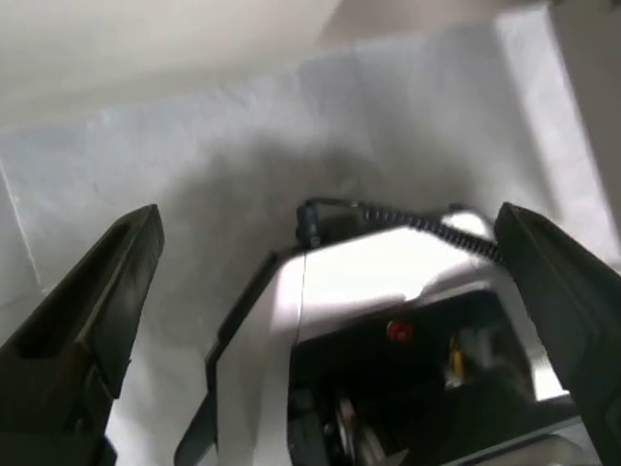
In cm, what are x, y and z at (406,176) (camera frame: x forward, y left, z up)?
(75.8, -16.1, 9.6)

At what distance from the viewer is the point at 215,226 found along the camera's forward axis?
2.309ft

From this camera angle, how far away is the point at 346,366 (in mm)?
546

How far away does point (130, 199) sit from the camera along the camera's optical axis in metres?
0.668

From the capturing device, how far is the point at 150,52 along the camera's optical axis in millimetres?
386

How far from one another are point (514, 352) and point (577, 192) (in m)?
0.413

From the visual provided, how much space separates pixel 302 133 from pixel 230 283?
26.6 cm

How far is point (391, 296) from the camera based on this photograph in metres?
0.520

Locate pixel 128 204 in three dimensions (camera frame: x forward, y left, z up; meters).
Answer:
(0.667, 0.275, 0.042)

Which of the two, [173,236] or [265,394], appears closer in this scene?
[265,394]

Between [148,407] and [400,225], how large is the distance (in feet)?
1.761

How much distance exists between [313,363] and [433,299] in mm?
163

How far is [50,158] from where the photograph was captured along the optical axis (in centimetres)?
63.8

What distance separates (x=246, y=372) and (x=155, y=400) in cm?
32.0

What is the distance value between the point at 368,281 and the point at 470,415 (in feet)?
0.563

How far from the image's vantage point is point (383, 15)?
0.572 meters

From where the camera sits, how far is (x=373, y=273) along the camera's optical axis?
1.664ft

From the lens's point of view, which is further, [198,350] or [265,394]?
[198,350]

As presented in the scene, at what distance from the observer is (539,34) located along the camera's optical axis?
76.4 centimetres

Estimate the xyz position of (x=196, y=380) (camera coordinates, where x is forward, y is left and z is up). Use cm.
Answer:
(74.4, 19.2, -24.9)

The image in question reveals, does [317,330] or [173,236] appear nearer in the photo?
[317,330]
